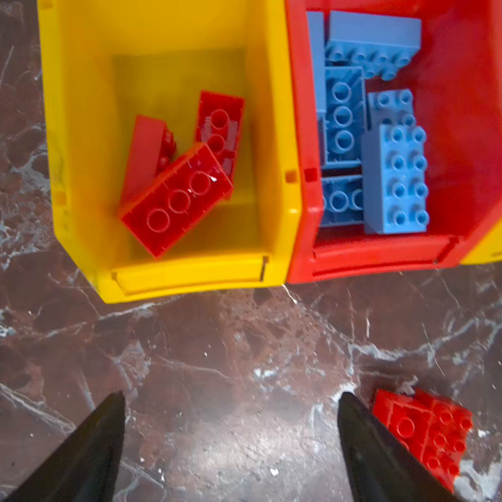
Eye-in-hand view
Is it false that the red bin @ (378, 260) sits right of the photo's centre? no
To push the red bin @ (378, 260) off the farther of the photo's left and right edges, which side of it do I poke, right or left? right
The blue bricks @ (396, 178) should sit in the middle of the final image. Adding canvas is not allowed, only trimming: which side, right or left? left
